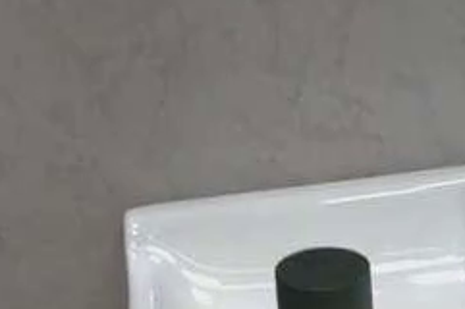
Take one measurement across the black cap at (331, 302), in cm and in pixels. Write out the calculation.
Actual size ≈ 3.2 cm
Opposite edges: (278, 302), (371, 302)
Size in pixels = 371 − 278 = 93 px
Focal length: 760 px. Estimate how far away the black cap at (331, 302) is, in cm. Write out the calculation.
Distance = focal length × actual size / size in pixels = 760 × 3.2 / 93 = 26.2 cm
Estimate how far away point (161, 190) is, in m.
0.476
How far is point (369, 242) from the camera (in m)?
0.468
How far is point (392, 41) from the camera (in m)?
0.465
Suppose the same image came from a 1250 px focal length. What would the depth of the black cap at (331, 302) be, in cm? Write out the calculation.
Distance = focal length × actual size / size in pixels = 1250 × 3.2 / 93 = 43.0 cm
